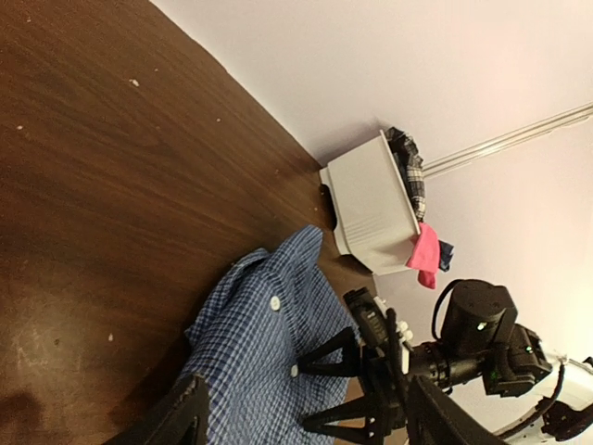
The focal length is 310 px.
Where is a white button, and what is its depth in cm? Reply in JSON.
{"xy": [274, 303], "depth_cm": 29.3}
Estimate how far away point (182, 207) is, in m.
0.272
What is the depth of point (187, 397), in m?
0.077
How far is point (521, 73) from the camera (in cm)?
56.5
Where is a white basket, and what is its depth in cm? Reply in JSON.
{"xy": [377, 229], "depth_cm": 59.9}
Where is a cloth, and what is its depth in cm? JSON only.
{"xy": [424, 259], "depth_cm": 59.2}
